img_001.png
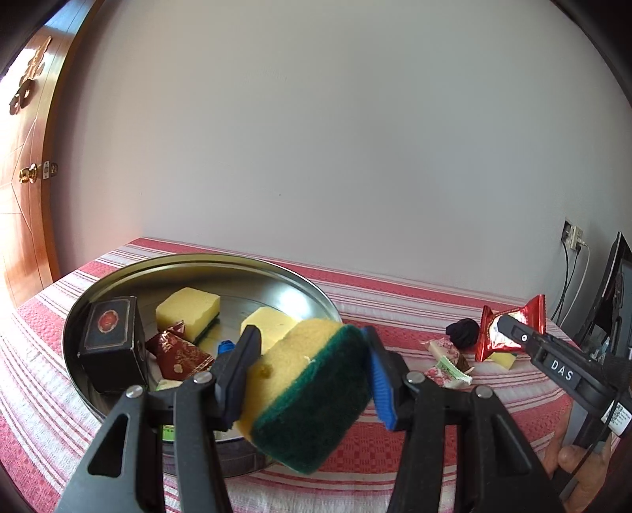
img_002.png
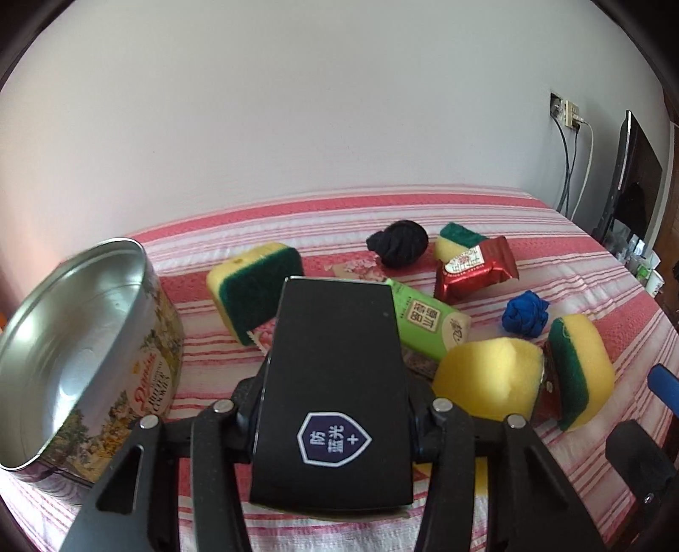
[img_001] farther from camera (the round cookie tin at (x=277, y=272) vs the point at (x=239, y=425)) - The round cookie tin at (x=277, y=272).
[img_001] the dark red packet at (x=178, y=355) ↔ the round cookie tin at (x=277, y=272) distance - 15.3 cm.
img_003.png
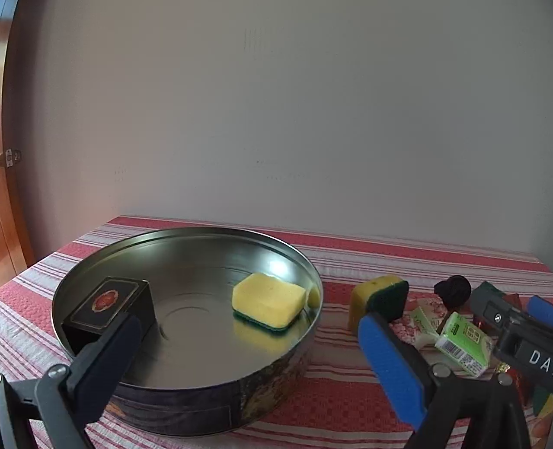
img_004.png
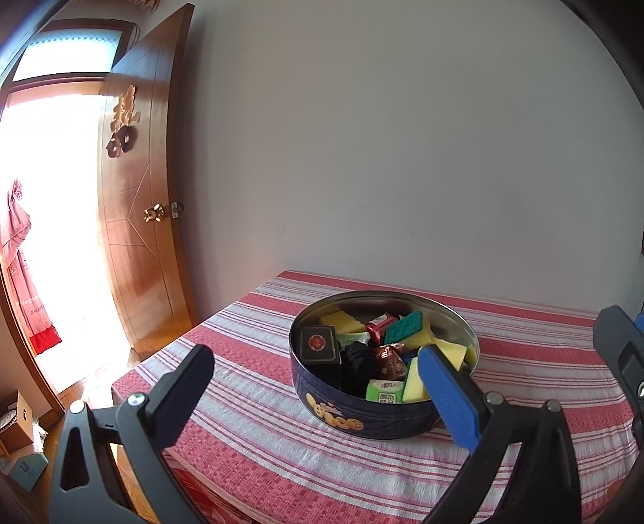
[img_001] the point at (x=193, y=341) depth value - 21.3 cm.
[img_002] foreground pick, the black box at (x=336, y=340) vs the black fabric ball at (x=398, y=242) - The black box.
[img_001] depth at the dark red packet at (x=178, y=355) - 16.9 cm.
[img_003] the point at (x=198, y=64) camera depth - 44.9 cm.
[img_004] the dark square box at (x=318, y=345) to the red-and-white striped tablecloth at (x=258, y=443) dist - 14.2 cm.
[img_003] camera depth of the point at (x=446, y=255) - 44.1 cm.
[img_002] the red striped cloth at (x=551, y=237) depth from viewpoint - 24.8 cm.
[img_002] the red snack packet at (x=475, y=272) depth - 16.0 cm.
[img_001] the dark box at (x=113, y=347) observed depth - 13.0 cm.
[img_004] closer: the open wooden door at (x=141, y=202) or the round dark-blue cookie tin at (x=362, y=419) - The round dark-blue cookie tin.
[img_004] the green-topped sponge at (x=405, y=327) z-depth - 32.9 cm.
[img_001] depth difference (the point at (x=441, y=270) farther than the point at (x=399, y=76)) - 15.0 cm.
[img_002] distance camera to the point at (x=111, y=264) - 17.3 cm.
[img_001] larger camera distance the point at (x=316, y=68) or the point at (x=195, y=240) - The point at (x=195, y=240).
